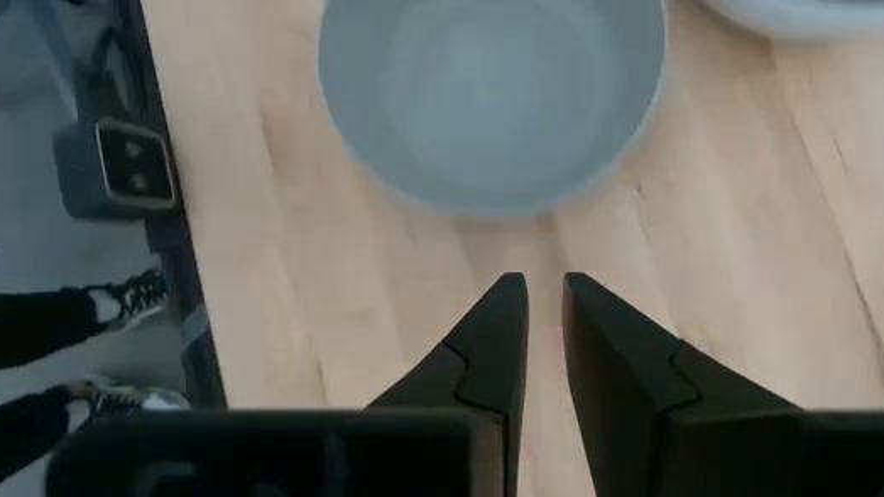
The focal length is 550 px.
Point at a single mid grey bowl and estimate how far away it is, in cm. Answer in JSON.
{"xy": [491, 53], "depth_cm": 29.9}
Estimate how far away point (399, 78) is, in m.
0.301
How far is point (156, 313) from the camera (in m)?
1.187
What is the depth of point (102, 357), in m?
1.191
